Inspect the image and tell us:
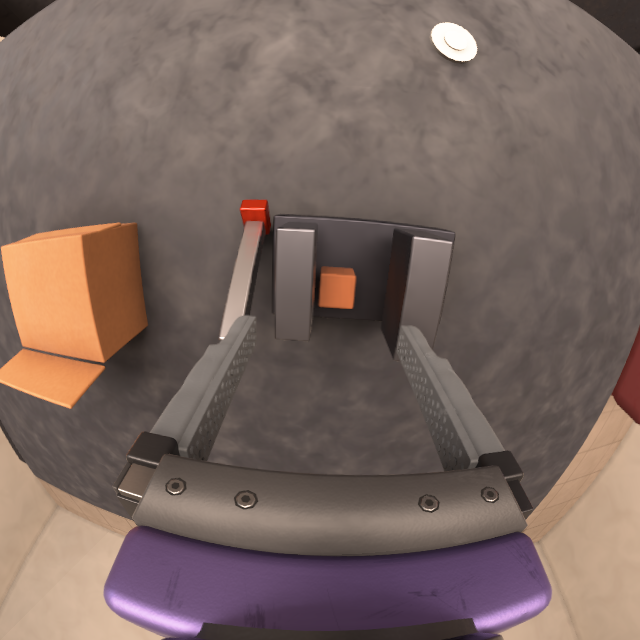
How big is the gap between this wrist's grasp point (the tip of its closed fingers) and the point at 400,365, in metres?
0.183

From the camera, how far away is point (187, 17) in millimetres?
175

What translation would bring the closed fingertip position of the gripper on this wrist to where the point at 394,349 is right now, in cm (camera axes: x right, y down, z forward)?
(4.6, 1.2, 3.1)

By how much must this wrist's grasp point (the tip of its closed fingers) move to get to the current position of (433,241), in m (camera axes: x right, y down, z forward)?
(0.064, -0.056, 0.000)

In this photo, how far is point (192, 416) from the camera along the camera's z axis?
0.085 meters

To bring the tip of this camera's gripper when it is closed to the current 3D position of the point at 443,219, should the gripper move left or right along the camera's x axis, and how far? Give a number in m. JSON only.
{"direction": "right", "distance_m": 0.115}

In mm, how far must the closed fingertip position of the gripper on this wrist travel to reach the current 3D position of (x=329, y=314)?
103

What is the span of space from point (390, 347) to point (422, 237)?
82 mm

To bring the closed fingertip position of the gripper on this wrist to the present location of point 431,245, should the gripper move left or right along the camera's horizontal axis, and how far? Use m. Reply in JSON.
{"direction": "right", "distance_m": 0.063}

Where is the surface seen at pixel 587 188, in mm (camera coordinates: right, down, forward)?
(323, -159, 233)

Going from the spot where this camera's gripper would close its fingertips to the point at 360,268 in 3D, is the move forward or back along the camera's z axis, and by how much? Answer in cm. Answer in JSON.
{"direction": "forward", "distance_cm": 8.5}

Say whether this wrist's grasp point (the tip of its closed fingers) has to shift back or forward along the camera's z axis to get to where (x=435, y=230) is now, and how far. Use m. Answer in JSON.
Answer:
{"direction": "forward", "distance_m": 0.070}

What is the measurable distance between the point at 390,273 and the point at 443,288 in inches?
2.08

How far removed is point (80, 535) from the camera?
78.09 inches

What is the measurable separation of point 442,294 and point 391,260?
0.055 metres

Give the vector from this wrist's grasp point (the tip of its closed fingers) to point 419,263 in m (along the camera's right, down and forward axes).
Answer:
(0.056, -0.043, 0.006)

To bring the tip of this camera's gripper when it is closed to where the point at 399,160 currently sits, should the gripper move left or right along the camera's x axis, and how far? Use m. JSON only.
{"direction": "right", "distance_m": 0.069}

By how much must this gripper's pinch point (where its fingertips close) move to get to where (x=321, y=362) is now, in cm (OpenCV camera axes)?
(-0.3, 3.8, 15.6)

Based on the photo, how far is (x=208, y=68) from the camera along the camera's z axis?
0.673 ft

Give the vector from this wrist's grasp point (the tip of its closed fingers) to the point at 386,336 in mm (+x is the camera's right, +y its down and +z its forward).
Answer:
(46, 5, 58)
